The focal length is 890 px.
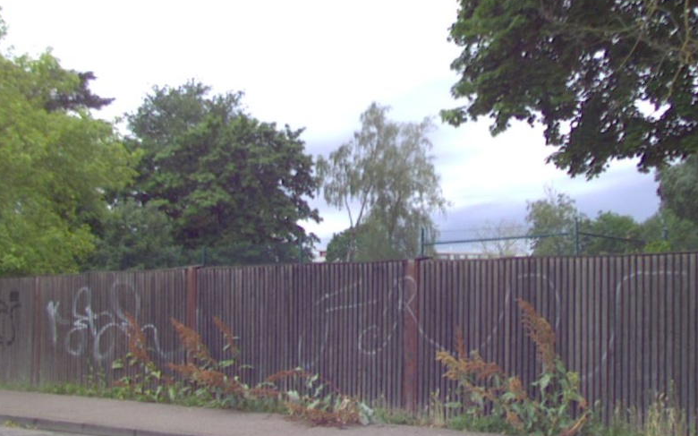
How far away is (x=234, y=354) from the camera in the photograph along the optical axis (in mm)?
12791

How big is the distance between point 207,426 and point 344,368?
6.80 ft

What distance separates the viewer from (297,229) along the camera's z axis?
237 ft

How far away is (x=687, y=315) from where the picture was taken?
960 cm

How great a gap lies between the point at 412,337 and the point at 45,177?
13.0m

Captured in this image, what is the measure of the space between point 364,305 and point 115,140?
1264 centimetres

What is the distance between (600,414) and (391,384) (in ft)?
9.83

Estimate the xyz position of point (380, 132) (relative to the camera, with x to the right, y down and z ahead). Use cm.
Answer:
(275, -738, 8040)

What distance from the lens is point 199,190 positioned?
221ft

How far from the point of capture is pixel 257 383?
1295 cm

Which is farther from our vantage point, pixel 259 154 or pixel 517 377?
pixel 259 154

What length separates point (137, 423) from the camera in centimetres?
1136

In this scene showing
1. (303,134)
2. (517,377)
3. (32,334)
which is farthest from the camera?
(303,134)

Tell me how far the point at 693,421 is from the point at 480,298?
2.83 metres

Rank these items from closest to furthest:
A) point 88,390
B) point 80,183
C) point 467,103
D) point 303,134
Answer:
point 88,390 < point 467,103 < point 80,183 < point 303,134

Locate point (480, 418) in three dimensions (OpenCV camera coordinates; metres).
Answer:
(1.60, 2.38, 10.79)

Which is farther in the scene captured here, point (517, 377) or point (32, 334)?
point (32, 334)

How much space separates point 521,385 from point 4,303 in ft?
36.5

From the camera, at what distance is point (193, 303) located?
541 inches

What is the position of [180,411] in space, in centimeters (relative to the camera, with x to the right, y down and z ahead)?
(-243, 270, 1258)

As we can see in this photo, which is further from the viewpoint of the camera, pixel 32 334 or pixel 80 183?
pixel 80 183

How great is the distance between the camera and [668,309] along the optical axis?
978 cm

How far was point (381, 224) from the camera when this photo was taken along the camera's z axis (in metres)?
80.2
